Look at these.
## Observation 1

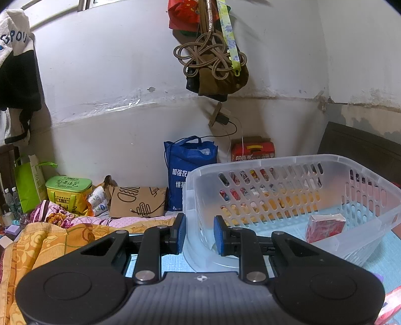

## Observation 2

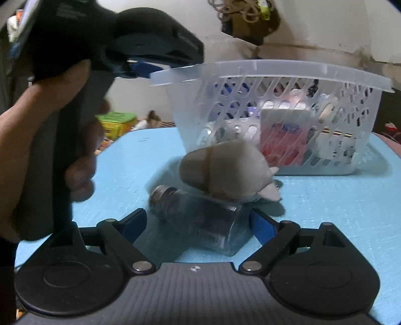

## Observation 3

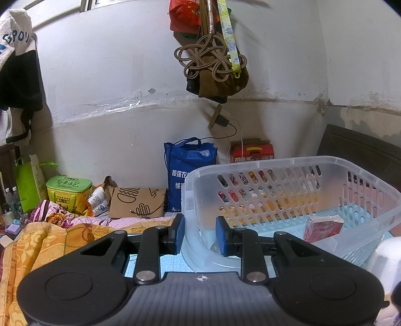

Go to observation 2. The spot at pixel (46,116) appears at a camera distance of 2.5 inches.
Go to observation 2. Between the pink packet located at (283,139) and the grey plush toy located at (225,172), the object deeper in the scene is the pink packet.
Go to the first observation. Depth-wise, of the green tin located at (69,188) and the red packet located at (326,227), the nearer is the red packet.
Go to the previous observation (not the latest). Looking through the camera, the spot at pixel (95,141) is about 4.1 inches away.
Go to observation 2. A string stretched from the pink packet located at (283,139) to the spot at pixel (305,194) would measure 2.4 inches.
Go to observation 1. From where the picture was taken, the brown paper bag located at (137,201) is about 35.9 inches away.
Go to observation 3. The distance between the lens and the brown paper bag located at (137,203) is 36.2 inches.
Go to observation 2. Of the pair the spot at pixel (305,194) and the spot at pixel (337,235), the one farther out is the spot at pixel (305,194).
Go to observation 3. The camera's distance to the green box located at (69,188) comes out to 30.7 inches.
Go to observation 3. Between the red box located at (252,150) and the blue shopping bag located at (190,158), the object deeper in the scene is the red box.
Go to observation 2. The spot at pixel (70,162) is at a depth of 3.5 inches.
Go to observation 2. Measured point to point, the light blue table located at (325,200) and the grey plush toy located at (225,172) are 4.3 inches apart.
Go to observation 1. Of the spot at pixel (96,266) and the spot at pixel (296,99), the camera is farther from the spot at pixel (296,99).
